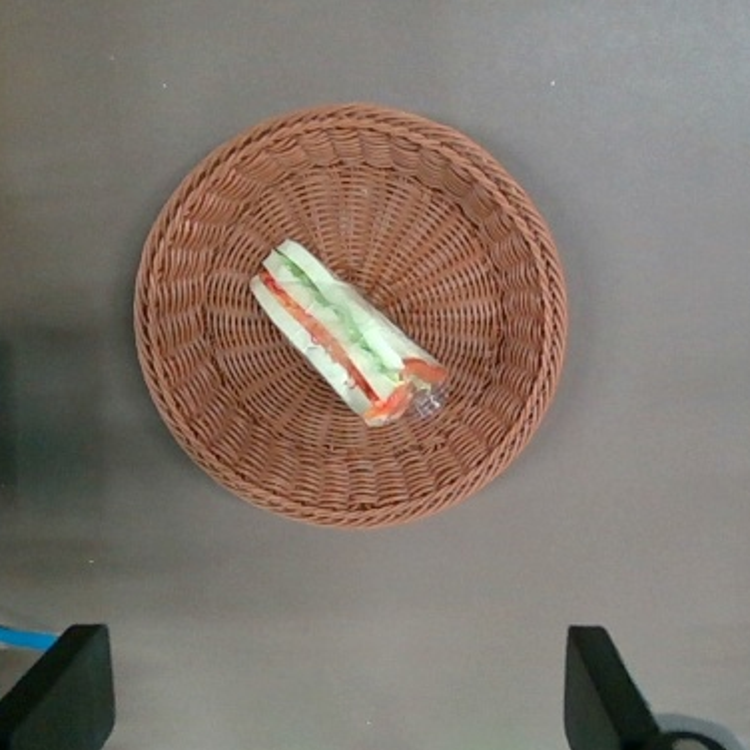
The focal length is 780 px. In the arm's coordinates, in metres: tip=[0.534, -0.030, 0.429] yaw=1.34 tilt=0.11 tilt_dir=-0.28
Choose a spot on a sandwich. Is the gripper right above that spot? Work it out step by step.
Sandwich: pixel (348, 330)
Going straight down, the gripper lands at: (382, 330)
Offset right in the picture: about -0.021 m
Offset up in the picture: about 0.000 m
Picture right, in the arm's axes = (cos(yaw), sin(yaw)) = (cos(1.34), sin(1.34)) = (0.229, 0.973)
Picture up, in the arm's axes = (-sin(yaw), cos(yaw)) = (-0.973, 0.229)
Move = offset right * picture right + offset up * picture up = -0.021 * (0.229, 0.973) + 0.000 * (-0.973, 0.229) = (-0.005, -0.020) m
Target = tip + move = (0.534, -0.030) + (-0.005, -0.020) = (0.529, -0.050) m
Length of the move = sqrt((-0.005)^2 + (-0.020)^2) = 0.021 m
Lined up (within 0.02 m)? 0.021 >= 0.02, so no
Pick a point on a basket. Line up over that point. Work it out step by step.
Basket: pixel (220, 403)
Going straight down, the gripper lands at: (382, 330)
Offset right in the picture: about -0.122 m
Offset up in the picture: about -0.069 m
Picture right, in the arm's axes = (cos(yaw), sin(yaw)) = (cos(1.34), sin(1.34)) = (0.229, 0.973)
Picture up, in the arm's axes = (-sin(yaw), cos(yaw)) = (-0.973, 0.229)
Move = offset right * picture right + offset up * picture up = -0.122 * (0.229, 0.973) + (-0.069) * (-0.973, 0.229) = (0.039, -0.135) m
Target = tip + move = (0.534, -0.030) + (0.039, -0.135) = (0.573, -0.165) m
Length of the move = sqrt(0.039^2 + (-0.135)^2) = 0.141 m
Lined up before the move (within 0.02 m)? 0.141 >= 0.02, so no
